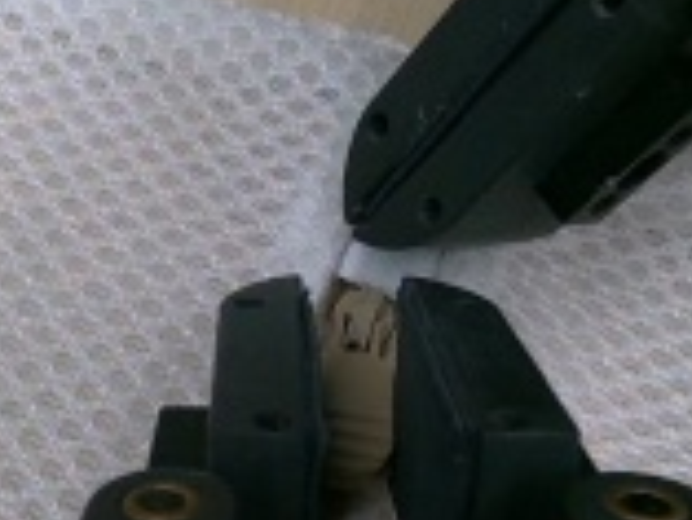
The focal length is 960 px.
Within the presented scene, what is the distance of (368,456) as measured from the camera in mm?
97

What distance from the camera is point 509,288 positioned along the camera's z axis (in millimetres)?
119

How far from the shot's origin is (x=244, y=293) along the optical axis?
8.9cm

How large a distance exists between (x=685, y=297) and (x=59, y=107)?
85mm

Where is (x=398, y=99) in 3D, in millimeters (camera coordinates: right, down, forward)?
(5, -17, 105)

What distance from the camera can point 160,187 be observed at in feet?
0.417

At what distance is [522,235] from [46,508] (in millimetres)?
62

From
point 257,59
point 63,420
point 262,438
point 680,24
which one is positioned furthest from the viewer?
point 257,59

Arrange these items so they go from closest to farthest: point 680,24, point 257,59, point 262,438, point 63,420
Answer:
1. point 262,438
2. point 680,24
3. point 63,420
4. point 257,59

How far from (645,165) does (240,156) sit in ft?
0.177

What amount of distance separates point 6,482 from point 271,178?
0.052 meters

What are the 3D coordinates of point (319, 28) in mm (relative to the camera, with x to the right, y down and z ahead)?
(-4, -32, 137)

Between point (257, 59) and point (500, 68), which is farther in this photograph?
point (257, 59)

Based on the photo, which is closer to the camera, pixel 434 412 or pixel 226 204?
pixel 434 412

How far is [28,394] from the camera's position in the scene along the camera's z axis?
0.361ft

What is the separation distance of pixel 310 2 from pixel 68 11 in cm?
3.5

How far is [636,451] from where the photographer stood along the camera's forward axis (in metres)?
0.110

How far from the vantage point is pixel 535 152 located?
0.319ft

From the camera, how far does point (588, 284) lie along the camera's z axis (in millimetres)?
124

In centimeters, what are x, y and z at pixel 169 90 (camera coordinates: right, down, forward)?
(-2.4, -2.3, 13.2)

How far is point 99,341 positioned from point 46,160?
0.028 meters

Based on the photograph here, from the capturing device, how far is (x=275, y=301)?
0.288ft

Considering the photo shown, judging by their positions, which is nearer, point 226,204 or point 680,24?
point 680,24
